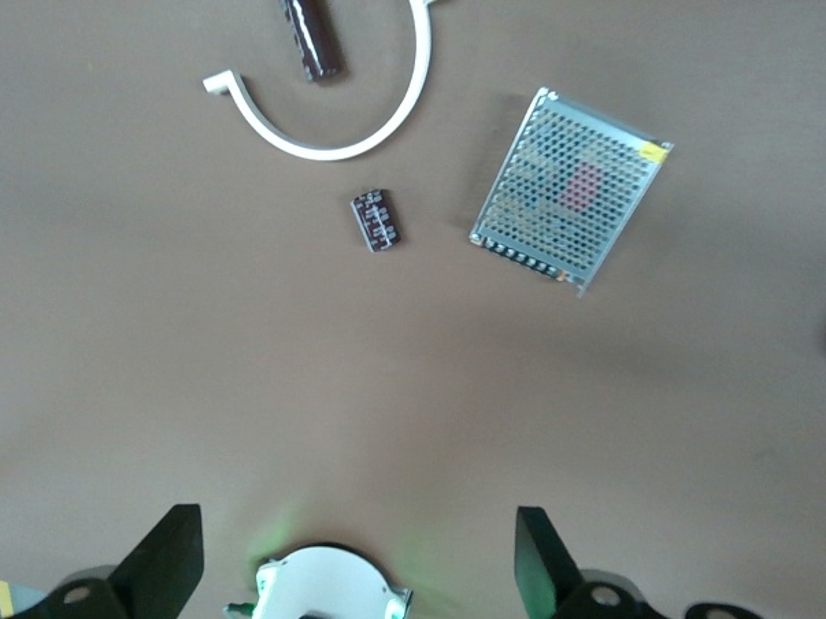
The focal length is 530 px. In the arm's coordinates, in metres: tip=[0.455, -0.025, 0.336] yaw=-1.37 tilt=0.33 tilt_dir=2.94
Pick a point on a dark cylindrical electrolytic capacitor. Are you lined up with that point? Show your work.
Dark cylindrical electrolytic capacitor: pixel (307, 37)
Going straight down, the gripper lands at: (430, 259)
Offset right in the image ~ -0.091 m
Offset up in the image ~ 0.175 m
Image right, in the arm's axes = (cos(yaw), sin(yaw)) = (cos(-1.37), sin(-1.37)) = (0.199, -0.980)
Image up, in the arm's axes = (-sin(yaw), cos(yaw)) = (0.980, 0.199)
Move = offset right * image right + offset up * image up = -0.091 * (0.199, -0.980) + 0.175 * (0.980, 0.199) = (0.153, 0.124) m
Target = tip + move = (0.455, -0.025) + (0.153, 0.124) = (0.608, 0.099) m
Length of the move = sqrt(0.153**2 + 0.124**2) = 0.197 m
Lined up (within 0.02 m)? 0.197 >= 0.02, so no
